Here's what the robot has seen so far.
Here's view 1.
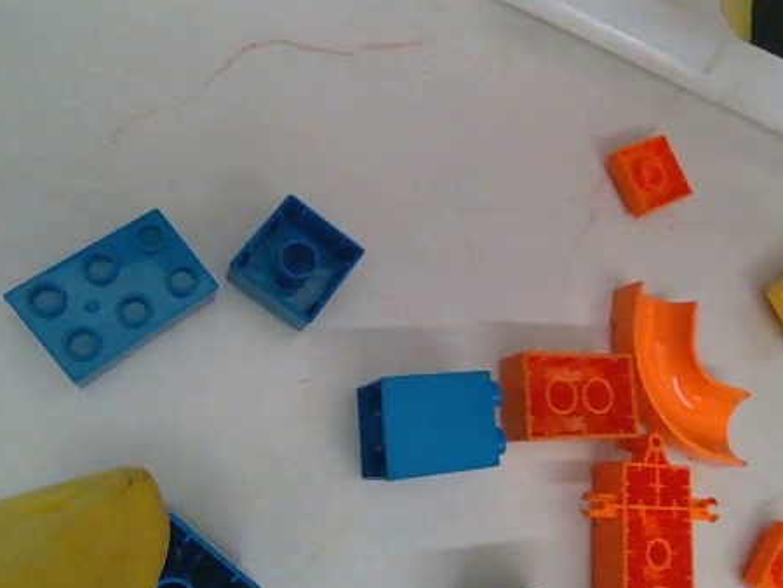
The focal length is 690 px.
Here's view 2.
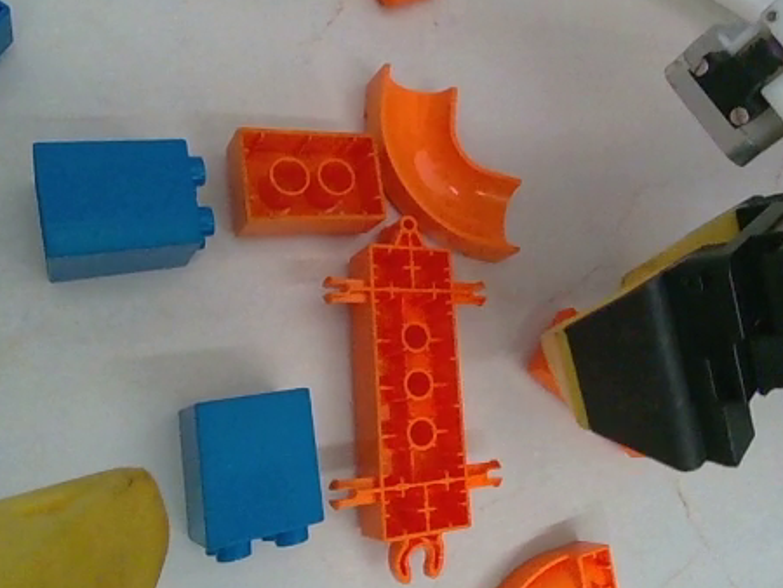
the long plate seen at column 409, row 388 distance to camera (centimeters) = 23.3
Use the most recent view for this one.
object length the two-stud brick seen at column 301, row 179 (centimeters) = 4.9
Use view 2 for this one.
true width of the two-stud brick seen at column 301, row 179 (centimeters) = 3.5
